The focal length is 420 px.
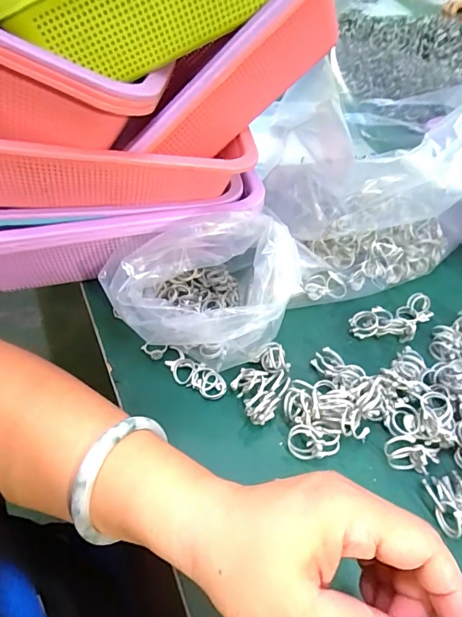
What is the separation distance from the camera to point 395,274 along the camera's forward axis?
462 mm

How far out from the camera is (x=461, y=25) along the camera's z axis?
1051 mm

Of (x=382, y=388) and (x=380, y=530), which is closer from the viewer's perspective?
(x=380, y=530)

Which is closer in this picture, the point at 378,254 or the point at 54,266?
the point at 54,266

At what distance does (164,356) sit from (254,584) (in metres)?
0.232

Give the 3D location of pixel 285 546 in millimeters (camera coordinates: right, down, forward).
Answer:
(22, 97, 174)

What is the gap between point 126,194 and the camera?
376mm

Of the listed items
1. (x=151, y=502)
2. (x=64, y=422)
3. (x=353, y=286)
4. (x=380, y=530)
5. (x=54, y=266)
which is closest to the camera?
(x=380, y=530)

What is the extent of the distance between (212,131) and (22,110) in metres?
0.151

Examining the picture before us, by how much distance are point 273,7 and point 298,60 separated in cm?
6.0

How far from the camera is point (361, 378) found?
34.6 centimetres

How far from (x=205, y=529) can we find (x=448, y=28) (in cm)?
128.3

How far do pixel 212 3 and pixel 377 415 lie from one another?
0.379m

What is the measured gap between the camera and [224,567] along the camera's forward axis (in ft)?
0.579

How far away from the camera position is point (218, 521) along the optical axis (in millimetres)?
189

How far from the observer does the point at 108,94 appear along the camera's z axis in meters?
0.277

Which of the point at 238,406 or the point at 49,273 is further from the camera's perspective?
the point at 49,273

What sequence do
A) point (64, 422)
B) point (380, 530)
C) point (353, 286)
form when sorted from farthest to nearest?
point (353, 286) > point (64, 422) > point (380, 530)

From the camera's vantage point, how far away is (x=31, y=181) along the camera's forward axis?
0.347 m

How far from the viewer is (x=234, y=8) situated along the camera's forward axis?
1.259ft

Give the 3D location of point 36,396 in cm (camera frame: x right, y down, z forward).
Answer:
(-11.3, 5.1, 24.8)

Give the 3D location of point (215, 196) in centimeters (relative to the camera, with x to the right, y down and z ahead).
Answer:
(-1.5, -10.7, 40.2)

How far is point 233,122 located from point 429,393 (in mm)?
286
